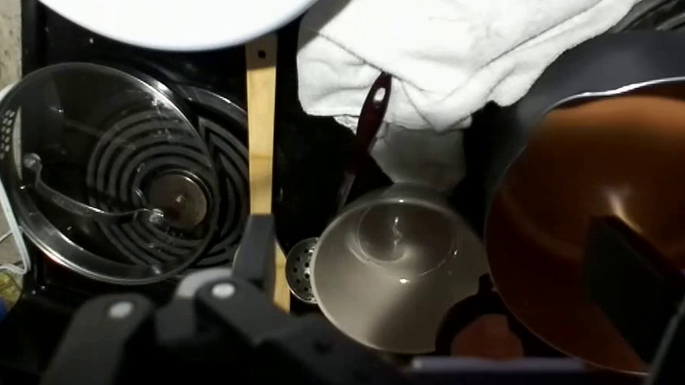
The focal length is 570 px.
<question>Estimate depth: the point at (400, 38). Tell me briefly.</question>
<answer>Roughly 15.7 inches from the viewpoint.</answer>
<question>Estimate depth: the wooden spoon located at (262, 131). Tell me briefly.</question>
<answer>Roughly 20.2 inches from the viewpoint.</answer>
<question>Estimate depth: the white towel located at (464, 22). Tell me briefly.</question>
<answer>Roughly 15.3 inches from the viewpoint.</answer>
